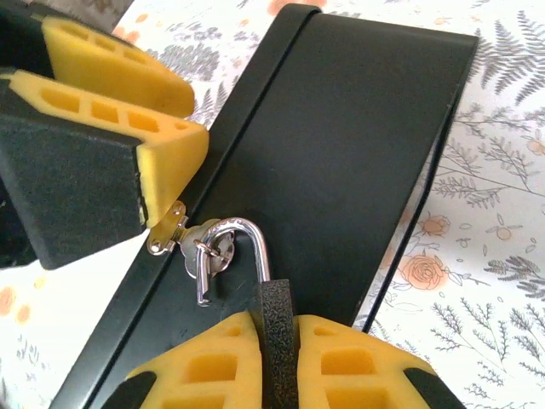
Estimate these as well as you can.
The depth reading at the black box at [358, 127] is 12.2 cm.
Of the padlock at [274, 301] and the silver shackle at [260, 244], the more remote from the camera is the silver shackle.
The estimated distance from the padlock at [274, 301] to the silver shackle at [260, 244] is 2.9 cm.
